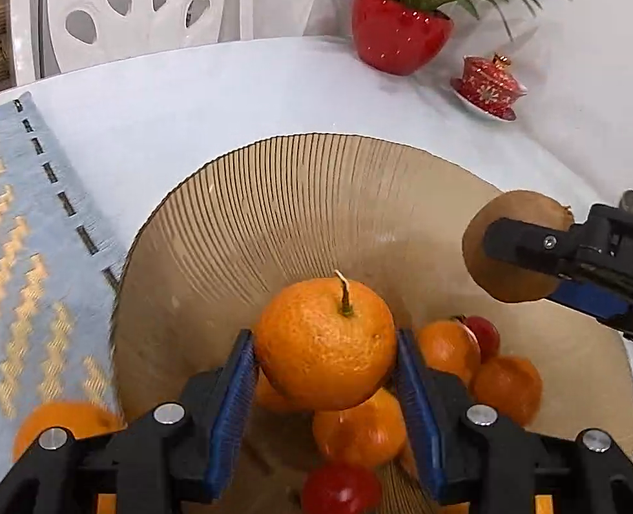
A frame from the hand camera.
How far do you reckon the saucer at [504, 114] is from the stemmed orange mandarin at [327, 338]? 0.554 meters
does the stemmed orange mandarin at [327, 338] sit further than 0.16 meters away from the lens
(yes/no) No
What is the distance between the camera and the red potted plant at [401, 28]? 0.480 meters
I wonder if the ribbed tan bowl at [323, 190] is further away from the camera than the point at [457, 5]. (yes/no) No
